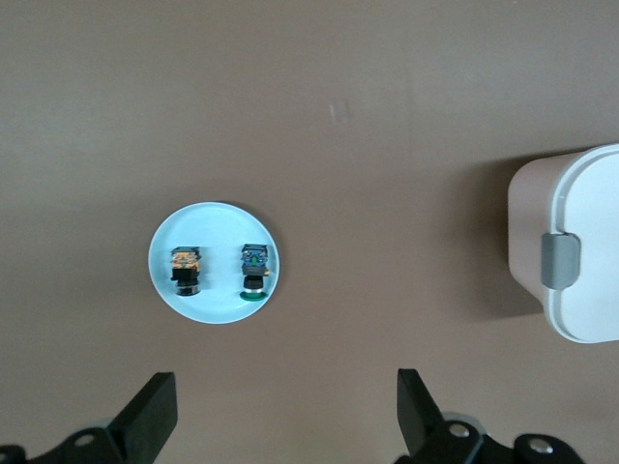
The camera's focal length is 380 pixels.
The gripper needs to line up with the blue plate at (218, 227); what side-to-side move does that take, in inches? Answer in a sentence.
The side offset from the fingertips to the blue plate at (218, 227) works out to 5.0 in to the left.

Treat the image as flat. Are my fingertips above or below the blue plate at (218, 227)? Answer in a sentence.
In the image, the fingertips are below the blue plate at (218, 227).

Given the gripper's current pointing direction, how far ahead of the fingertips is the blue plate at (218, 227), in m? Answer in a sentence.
The approach depth from the fingertips to the blue plate at (218, 227) is about 0.380 m.

